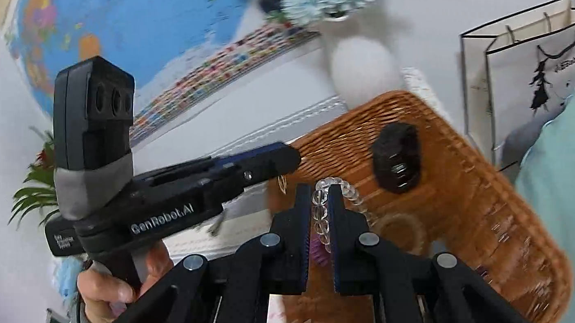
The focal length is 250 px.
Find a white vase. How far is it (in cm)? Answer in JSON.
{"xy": [365, 69], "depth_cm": 30.3}
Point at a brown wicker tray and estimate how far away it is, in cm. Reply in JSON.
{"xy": [464, 204], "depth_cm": 18.6}
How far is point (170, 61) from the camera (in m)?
0.393
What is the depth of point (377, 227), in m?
0.215
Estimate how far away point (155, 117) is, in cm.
46.2
